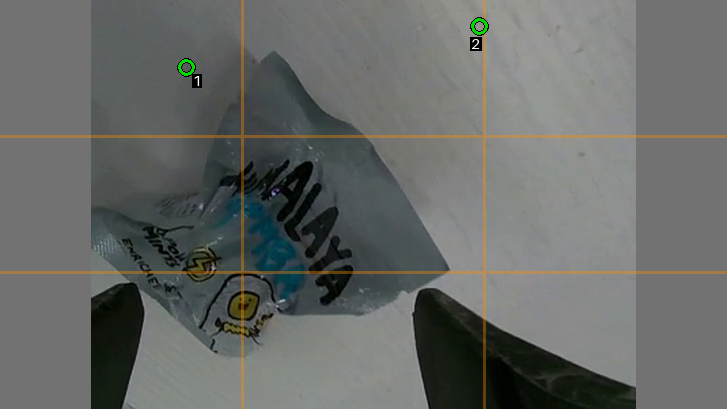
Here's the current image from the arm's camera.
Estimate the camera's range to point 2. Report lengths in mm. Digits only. 152
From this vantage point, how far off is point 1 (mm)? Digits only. 151
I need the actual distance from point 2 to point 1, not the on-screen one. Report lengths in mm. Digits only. 82
